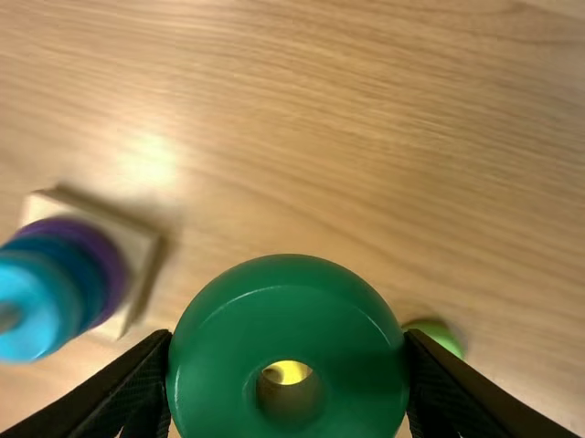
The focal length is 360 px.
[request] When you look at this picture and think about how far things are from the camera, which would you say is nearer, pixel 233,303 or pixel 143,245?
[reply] pixel 233,303
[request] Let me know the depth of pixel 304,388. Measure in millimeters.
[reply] 92
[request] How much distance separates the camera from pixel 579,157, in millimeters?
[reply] 219
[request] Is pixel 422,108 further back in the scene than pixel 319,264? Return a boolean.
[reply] True
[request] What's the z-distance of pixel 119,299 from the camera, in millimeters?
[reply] 233
